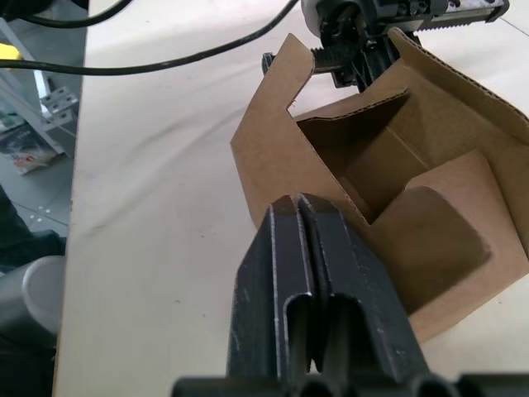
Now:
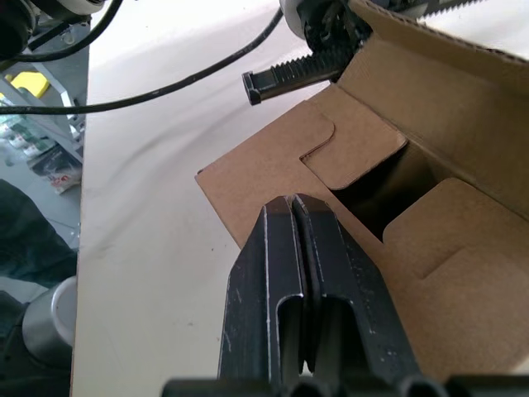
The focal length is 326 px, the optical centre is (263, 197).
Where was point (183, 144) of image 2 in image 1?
[179, 137]
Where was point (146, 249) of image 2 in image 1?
[138, 231]
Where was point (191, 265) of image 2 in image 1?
[181, 249]
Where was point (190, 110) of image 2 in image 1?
[188, 107]
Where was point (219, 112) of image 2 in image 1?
[215, 112]
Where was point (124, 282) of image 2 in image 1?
[115, 260]
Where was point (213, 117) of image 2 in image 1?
[210, 116]
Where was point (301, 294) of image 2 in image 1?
on the gripper
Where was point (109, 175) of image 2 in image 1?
[103, 159]
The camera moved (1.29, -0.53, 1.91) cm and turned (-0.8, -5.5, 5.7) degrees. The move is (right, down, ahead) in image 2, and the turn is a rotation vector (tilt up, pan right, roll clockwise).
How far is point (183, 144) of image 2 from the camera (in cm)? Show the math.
In image 1: (179, 137)
Lens distortion: small
With the camera's turn undone = (179, 137) rotated by (0.8, 5.5, -5.7) degrees = (206, 141)
Shift in x = 206 - 183 = 23 px
Pixels from centre = 206 - 263 = -57 px
Depth = (focal length * move right - pixels from centre * move ahead) / shift = (326 * 1.29 - (-57) * 1.91) / 23 = (420.54 - (-108.87)) / 23 = 529.41 / 23 = 23.0 cm
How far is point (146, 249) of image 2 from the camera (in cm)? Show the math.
In image 1: (138, 231)
Lens distortion: small
With the camera's turn undone = (138, 231) rotated by (0.8, 5.5, -5.7) degrees = (176, 236)
Shift in x = 176 - 146 = 30 px
Pixels from centre = 176 - 263 = -87 px
Depth = (focal length * move right - pixels from centre * move ahead) / shift = (326 * 1.29 - (-87) * 1.91) / 30 = (420.54 - (-166.17)) / 30 = 586.71 / 30 = 19.6 cm
